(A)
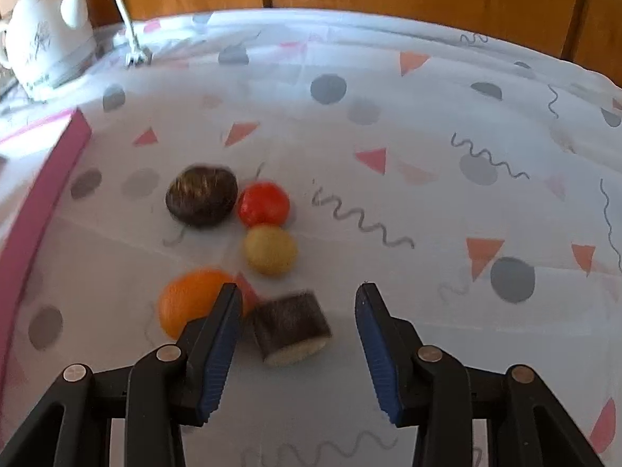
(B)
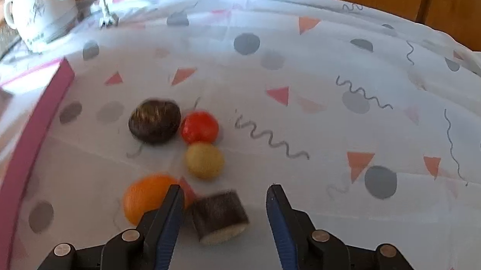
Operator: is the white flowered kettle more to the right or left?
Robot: Left.
